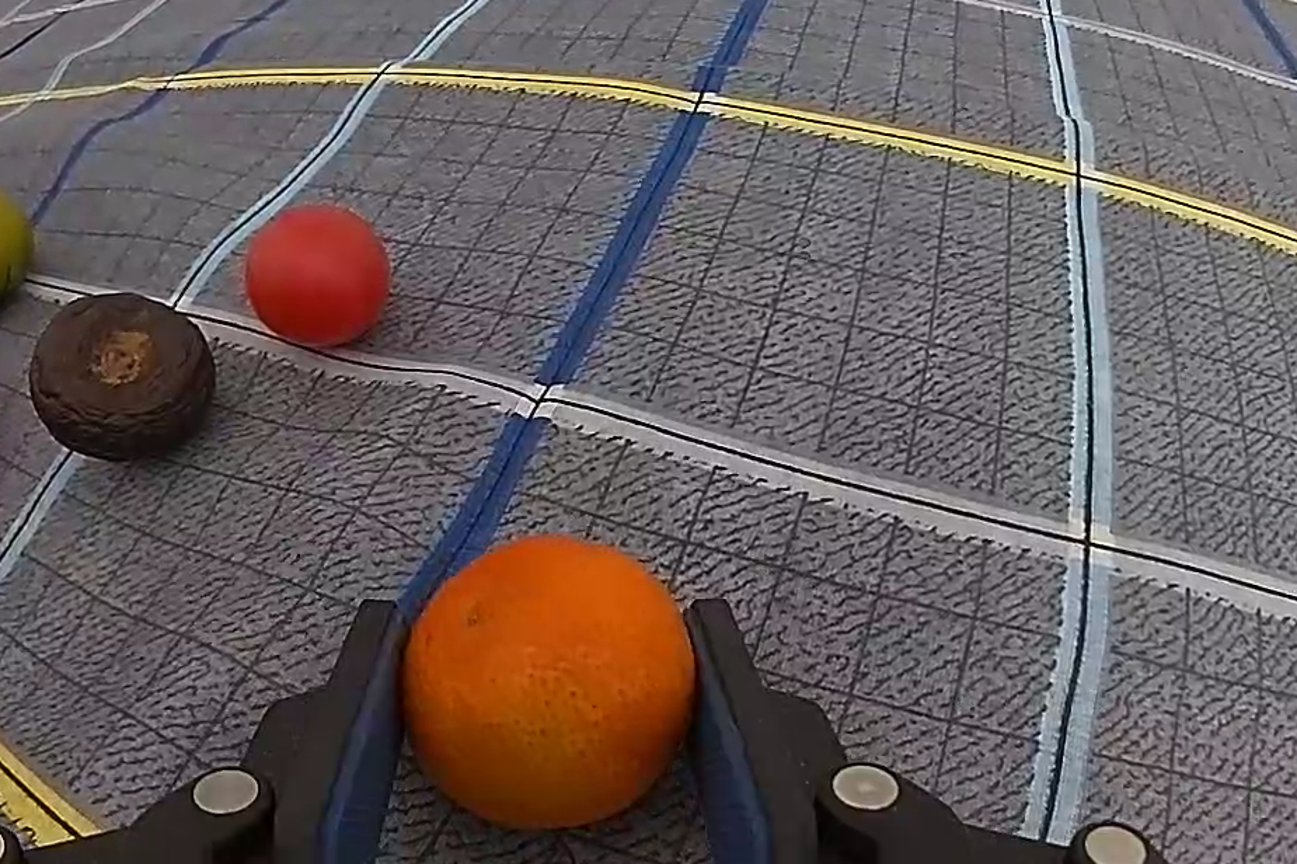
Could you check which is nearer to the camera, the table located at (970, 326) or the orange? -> That would be the orange.
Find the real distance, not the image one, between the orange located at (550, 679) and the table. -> Approximately 4.5 inches.
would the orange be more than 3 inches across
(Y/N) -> N.
